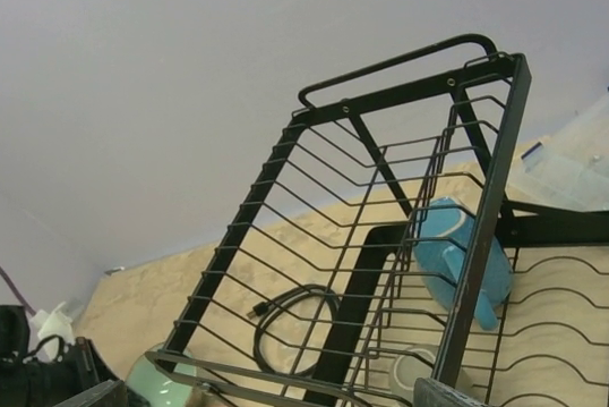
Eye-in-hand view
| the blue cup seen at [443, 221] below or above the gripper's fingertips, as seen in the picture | Above. |
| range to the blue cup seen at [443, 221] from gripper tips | 333 millimetres. |
